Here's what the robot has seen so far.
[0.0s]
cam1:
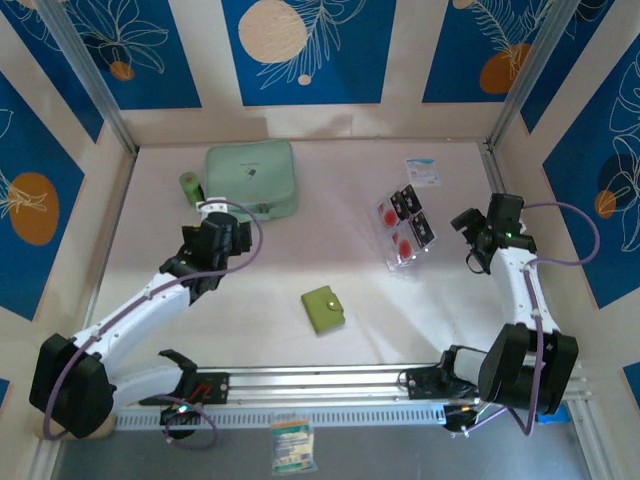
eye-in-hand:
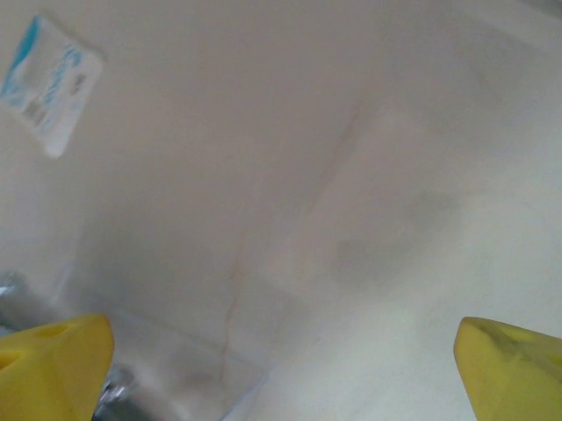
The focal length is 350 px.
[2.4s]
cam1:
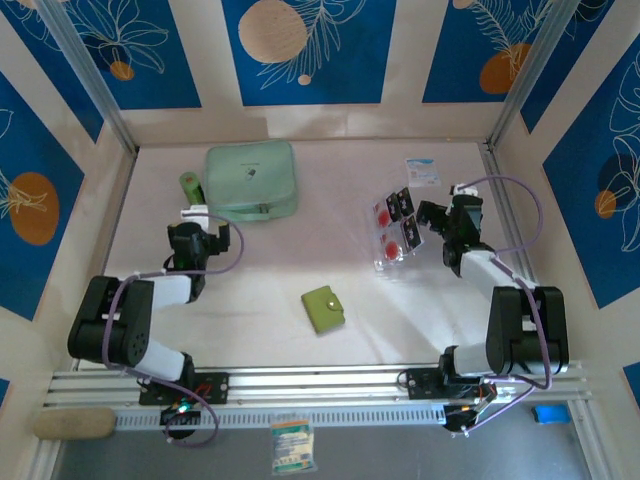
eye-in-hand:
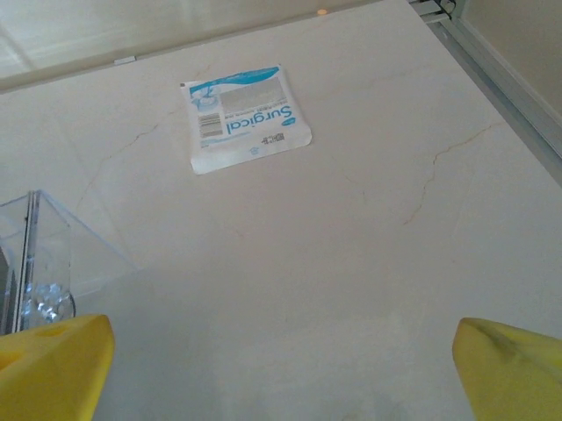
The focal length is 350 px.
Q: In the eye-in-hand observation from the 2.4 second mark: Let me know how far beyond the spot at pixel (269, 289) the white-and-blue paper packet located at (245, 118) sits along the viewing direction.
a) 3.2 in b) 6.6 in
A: a)
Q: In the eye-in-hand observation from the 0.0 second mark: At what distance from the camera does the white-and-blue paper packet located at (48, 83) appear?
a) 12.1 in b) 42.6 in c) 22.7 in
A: a)
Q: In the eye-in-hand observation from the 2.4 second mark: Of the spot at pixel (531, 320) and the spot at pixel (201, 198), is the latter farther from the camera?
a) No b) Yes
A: b)
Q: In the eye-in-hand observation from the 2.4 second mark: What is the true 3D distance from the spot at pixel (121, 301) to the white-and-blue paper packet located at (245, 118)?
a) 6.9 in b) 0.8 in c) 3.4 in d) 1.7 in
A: a)
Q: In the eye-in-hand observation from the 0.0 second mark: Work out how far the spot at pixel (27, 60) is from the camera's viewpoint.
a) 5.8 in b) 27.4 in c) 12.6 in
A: c)
